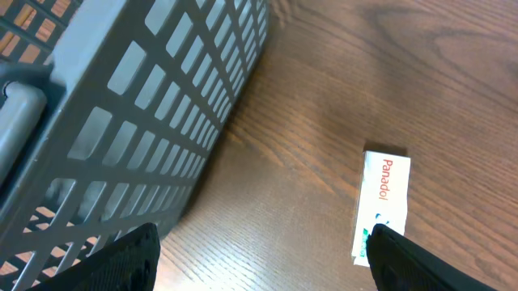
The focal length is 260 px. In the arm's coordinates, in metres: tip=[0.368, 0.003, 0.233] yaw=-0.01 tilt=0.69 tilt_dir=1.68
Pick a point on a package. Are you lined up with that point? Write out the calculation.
Package: at (384, 187)
Spot straight below the gripper: (278, 216)
Gap right in the picture: about 0.117 m
Gap up in the picture: about 0.034 m
Picture right, in the arm's axes = (cos(yaw), sin(yaw)) = (cos(-0.01), sin(-0.01)) = (1.000, -0.010)
Picture up, in the arm's axes = (-sin(yaw), cos(yaw)) = (0.010, 1.000)
Move = gap right * picture right + gap up * picture up = 0.117 * (1.000, -0.010) + 0.034 * (0.010, 1.000) = (0.117, 0.033) m
Goal = tip + move = (0.368, 0.003) + (0.117, 0.033) = (0.485, 0.036) m
Length of the move = sqrt(0.117^2 + 0.033^2) = 0.122 m
Lined up (within 0.02 m)? 0.122 >= 0.02, so no
